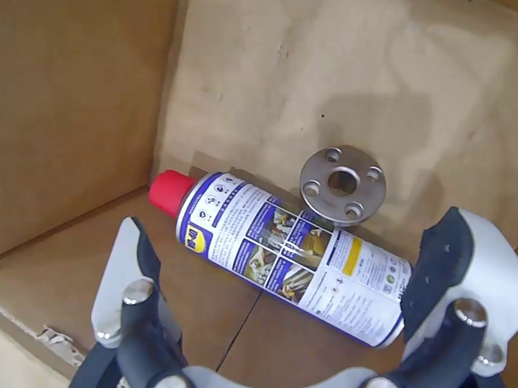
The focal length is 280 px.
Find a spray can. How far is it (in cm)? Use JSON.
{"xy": [349, 283], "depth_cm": 17.1}
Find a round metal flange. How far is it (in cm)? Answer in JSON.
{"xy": [342, 183], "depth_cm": 18.8}
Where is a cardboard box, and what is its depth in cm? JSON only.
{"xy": [95, 47], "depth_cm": 15.3}
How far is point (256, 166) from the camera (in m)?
0.224
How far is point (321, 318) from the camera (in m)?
0.185
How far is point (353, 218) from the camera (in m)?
0.180
